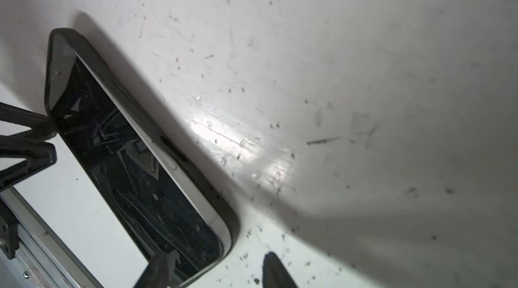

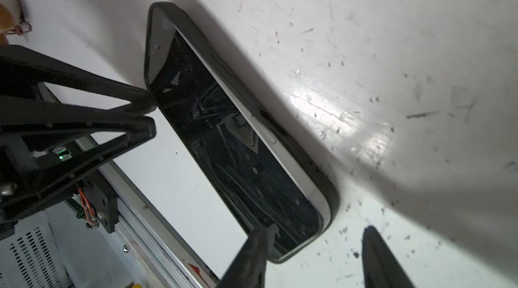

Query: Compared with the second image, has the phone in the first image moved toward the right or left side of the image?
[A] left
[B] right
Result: [A] left
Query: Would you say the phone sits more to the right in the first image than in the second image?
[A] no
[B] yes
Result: [A] no
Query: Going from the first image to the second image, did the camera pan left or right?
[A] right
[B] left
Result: [B] left
